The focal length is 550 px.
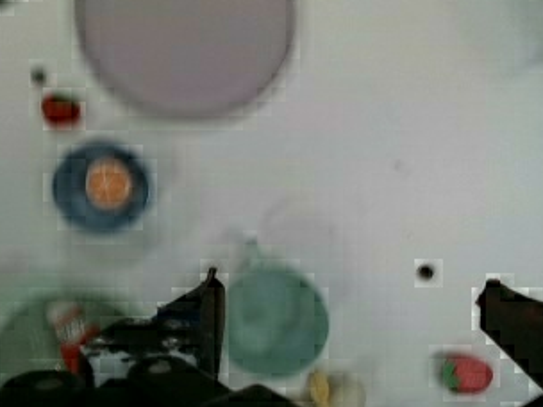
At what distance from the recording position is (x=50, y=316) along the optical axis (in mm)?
621

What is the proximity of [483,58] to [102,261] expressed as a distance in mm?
496

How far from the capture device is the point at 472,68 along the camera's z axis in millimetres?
649

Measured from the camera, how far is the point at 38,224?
24.36 inches

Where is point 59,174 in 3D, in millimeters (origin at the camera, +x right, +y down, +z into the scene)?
(-241, -34, 617)

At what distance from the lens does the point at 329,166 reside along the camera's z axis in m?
0.640

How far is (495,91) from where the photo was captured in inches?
25.66

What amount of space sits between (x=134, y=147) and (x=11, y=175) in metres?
0.141

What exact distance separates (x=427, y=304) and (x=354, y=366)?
0.364 ft

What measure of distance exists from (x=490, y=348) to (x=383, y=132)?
0.912 feet

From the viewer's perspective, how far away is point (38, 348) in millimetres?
619

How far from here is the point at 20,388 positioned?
0.311ft

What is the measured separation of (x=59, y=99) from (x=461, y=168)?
468mm

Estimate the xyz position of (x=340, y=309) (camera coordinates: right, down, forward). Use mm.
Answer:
(79, 122, 641)

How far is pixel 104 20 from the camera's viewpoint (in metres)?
0.613

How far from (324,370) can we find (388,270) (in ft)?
0.449

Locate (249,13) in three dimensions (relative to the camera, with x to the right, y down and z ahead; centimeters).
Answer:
(-2.5, -21.5, 61.9)

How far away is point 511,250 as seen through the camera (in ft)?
2.147
